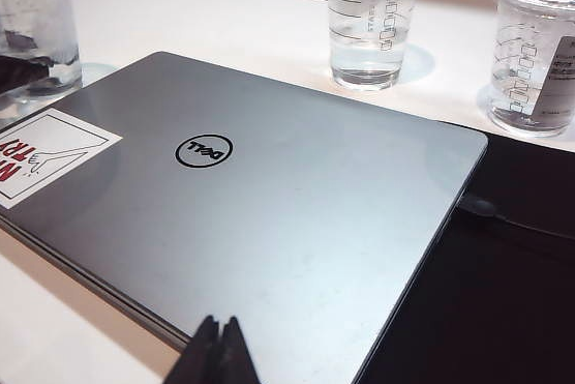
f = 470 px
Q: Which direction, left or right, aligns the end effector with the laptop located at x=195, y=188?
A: Left.
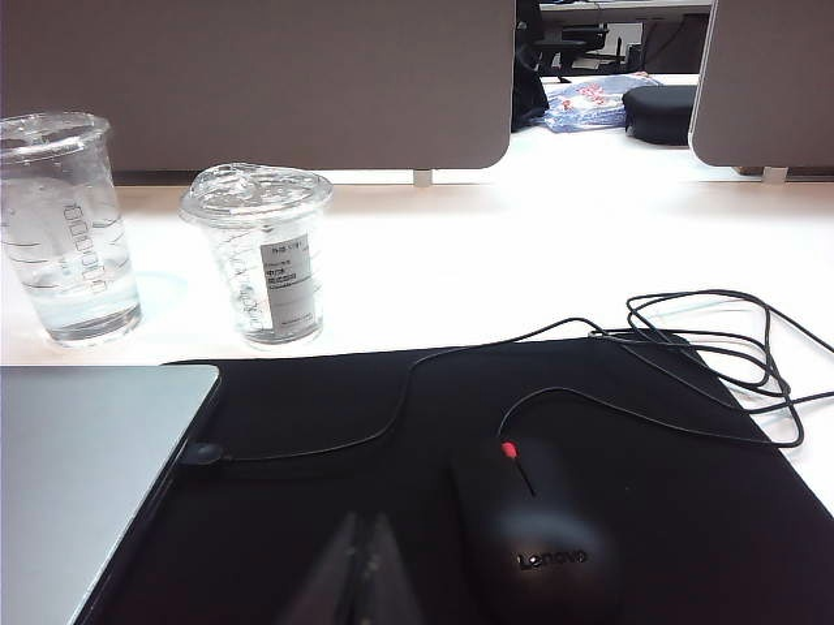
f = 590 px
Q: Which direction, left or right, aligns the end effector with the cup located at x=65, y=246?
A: Left.
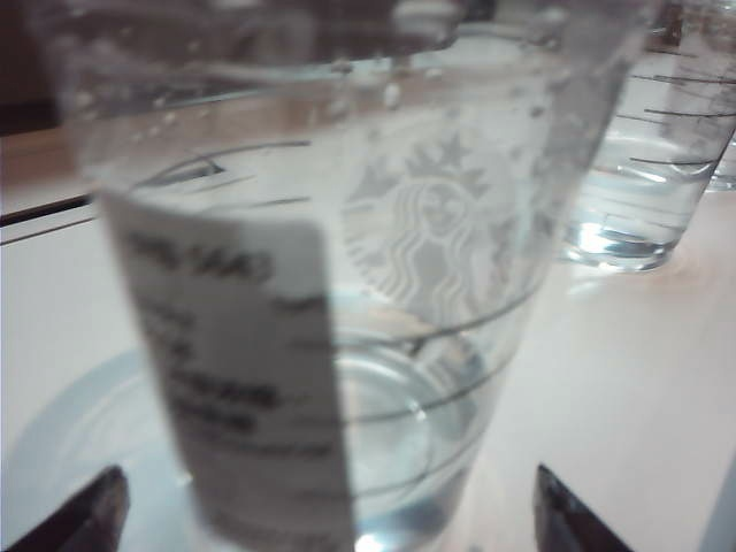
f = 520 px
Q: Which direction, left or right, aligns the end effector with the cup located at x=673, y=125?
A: Right.
